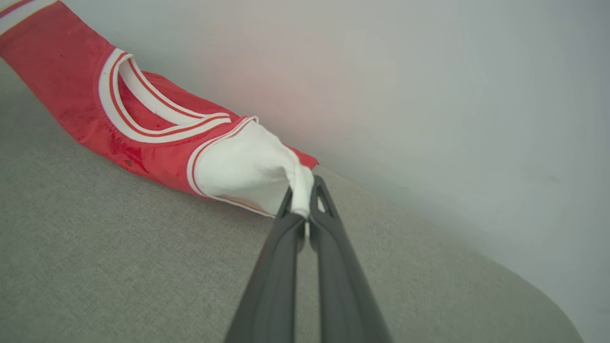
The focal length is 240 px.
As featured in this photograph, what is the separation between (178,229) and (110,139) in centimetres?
13.4

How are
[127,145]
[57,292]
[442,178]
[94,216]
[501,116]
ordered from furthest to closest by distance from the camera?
[442,178]
[501,116]
[127,145]
[94,216]
[57,292]

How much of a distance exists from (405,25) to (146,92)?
0.328 m

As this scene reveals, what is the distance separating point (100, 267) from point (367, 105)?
1.247ft

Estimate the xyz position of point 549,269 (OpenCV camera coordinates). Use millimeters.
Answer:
(467, 193, 415)

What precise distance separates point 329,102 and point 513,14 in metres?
0.252

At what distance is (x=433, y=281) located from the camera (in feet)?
0.869

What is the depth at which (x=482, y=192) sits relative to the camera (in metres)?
0.381

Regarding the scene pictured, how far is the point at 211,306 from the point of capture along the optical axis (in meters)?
0.190

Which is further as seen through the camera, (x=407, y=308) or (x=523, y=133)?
(x=523, y=133)

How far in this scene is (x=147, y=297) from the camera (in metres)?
0.182

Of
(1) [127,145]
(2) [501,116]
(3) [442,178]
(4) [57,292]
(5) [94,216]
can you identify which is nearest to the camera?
(4) [57,292]

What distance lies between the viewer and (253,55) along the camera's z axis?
1.348 ft

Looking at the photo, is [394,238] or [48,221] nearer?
[48,221]

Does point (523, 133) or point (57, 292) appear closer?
point (57, 292)

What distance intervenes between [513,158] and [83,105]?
1.810ft

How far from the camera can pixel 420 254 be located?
0.940 feet

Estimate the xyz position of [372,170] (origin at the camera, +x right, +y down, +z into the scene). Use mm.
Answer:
(134, 5, 453)

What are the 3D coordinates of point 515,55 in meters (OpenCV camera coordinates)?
(0.249, -0.132, 0.262)

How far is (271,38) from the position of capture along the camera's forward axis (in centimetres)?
37.9

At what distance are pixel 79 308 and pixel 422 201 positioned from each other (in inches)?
19.24

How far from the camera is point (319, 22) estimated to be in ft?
1.095

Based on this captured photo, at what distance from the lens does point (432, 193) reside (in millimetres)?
425
